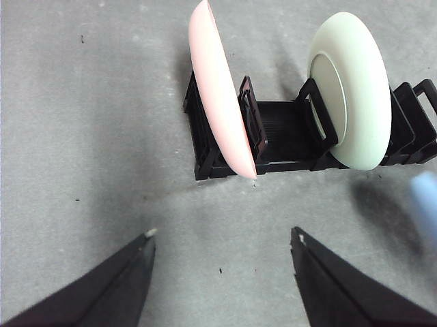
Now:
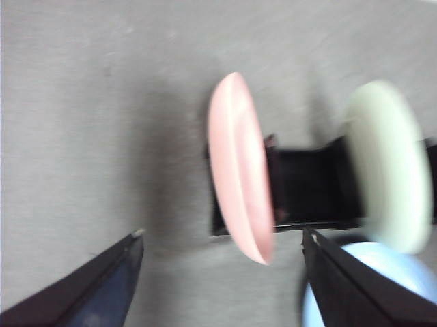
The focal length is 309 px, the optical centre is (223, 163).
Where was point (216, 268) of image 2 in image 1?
[204, 208]
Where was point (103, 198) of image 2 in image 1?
[85, 149]
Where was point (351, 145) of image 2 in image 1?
[319, 80]
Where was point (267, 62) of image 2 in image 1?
[234, 31]
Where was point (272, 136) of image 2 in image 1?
[247, 78]
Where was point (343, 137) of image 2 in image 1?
[309, 80]
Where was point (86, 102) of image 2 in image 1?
[62, 64]
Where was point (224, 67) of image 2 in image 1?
hidden
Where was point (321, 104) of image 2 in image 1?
[288, 66]
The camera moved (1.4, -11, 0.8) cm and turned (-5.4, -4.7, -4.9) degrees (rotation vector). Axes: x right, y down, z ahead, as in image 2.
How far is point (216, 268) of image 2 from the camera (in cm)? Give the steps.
In image 1: (204, 208)
Lens distortion: small
Without the rotation = (204, 208) rotated by (5.4, 4.7, 4.9) degrees = (227, 178)
Shift in y = 178 - 268 = -90 px
Pixels from centre = 178 - 163 = 15 px
Depth = (focal length × move down - pixels from centre × move ahead) / shift = (309 × (-11) - 15 × 0.8) / (-90) = (-3399 - 12) / (-90) = -3411 / (-90) = 37.9 cm
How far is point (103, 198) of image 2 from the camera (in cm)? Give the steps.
In image 1: (85, 149)
Lens distortion: small
Without the rotation = (85, 149) rotated by (5.4, 4.7, 4.9) degrees = (116, 110)
Shift in y = 110 - 198 = -88 px
Pixels from centre = 110 - 163 = -53 px
Depth = (focal length × move down - pixels from centre × move ahead) / shift = (309 × (-11) - (-53) × 0.8) / (-88) = (-3399 - (-42.4)) / (-88) = -3356.6 / (-88) = 38.1 cm
